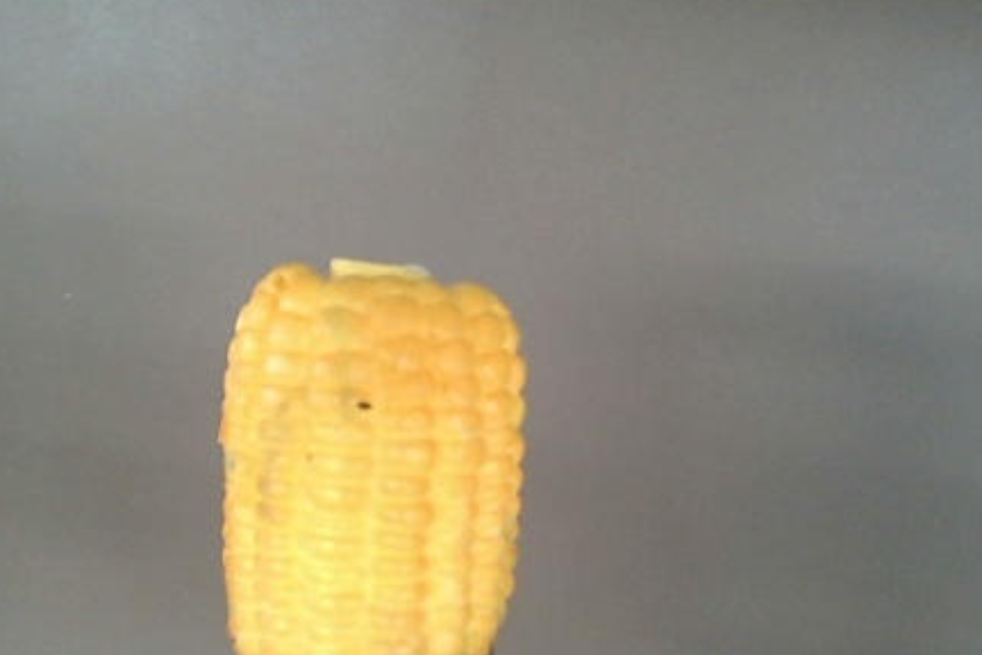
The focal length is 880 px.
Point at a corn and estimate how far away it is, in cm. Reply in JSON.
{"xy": [371, 387], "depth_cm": 11.8}
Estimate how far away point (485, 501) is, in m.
0.125
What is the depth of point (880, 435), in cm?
41.7
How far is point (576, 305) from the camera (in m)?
0.414
